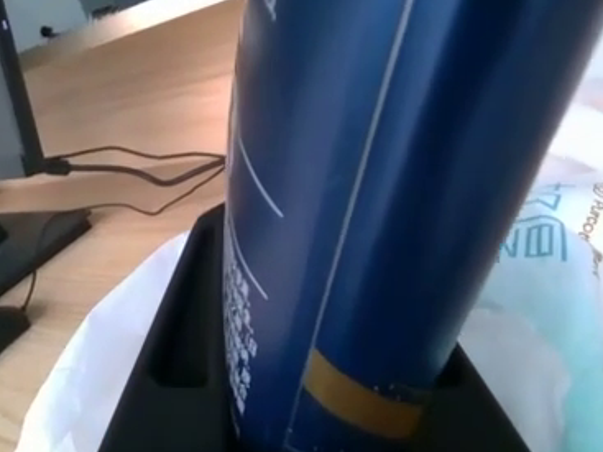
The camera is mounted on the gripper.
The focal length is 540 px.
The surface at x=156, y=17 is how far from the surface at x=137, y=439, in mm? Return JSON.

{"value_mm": 405}

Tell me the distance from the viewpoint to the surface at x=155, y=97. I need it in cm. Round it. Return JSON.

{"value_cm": 54}

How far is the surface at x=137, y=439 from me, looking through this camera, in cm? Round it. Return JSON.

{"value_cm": 7}

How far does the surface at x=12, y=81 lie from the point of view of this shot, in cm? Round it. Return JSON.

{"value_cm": 33}

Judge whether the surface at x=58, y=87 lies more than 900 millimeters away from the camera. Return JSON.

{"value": false}

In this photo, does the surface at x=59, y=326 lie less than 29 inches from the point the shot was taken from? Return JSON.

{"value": true}

